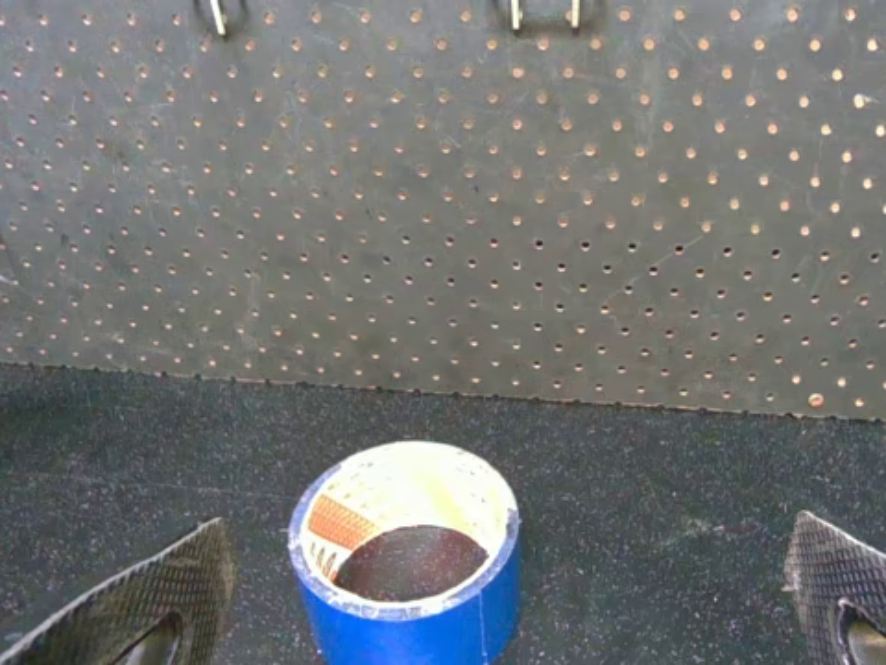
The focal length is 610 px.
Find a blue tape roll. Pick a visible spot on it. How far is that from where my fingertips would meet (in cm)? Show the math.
Where the fingertips would meet: pixel (511, 524), depth ≈ 9.9 cm
Blue tape roll: pixel (449, 628), depth ≈ 21.5 cm
Ahead = object depth − fingertip depth = 21.5 − 9.9 = 11.6 cm
Right of the fingertips ≈ -2.2 cm
Down from the fingertips ≈ 7.3 cm
Straight-line distance = √(ahead² + right² + down²) = √(11.6² + (-2.2)² + 7.3²) = 13.9 cm
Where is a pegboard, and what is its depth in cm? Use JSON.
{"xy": [737, 205], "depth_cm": 31.3}
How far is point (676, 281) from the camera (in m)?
0.336
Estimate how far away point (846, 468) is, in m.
0.324
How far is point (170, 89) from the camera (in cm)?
32.7
